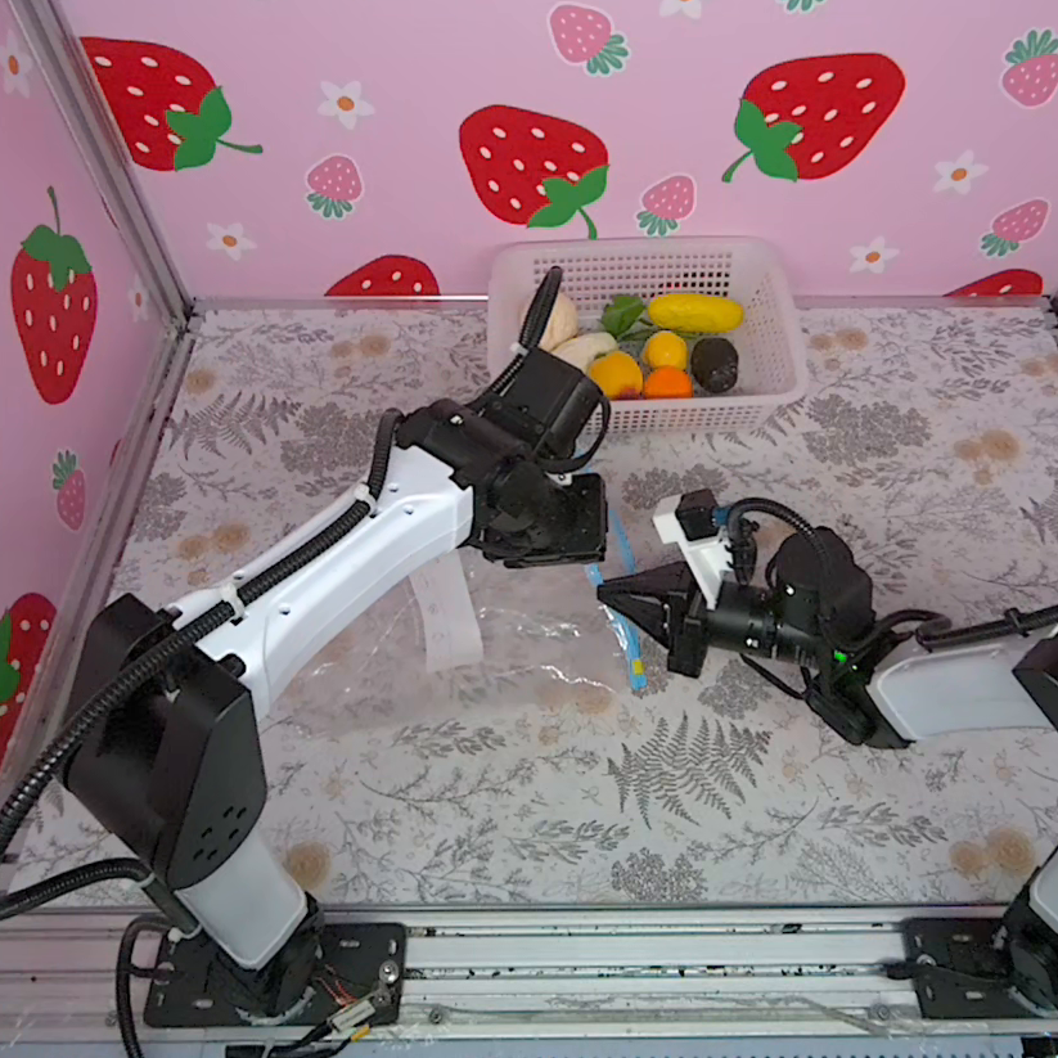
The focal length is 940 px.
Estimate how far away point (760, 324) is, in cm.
115.4
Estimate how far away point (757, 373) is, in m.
1.12
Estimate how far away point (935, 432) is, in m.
1.11
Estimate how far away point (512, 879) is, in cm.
80.7
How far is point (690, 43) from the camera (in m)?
1.00
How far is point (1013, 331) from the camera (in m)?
1.22
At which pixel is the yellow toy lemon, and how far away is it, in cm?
(665, 351), 113.6 cm
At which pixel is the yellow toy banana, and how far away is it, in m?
(684, 313), 1.168 m
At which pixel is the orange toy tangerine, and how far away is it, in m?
(665, 381), 1.108 m
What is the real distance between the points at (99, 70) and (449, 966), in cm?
94.7
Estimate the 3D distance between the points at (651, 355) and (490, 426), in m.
0.55
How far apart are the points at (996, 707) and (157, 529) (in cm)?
84.7
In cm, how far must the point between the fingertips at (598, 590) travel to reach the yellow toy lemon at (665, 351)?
39.1
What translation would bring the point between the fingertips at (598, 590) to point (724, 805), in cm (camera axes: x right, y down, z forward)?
11.4, 19.7, 1.7
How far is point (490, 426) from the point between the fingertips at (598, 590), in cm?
27.8
